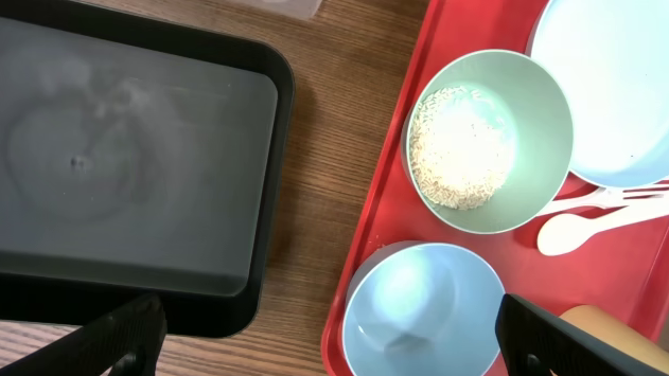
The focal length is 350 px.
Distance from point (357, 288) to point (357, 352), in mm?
They're about 60mm apart.
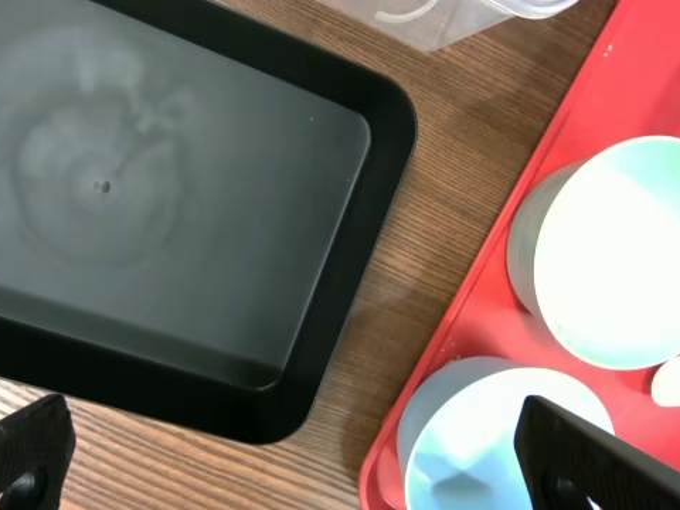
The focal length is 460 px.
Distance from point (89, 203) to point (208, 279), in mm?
They're about 72mm apart.
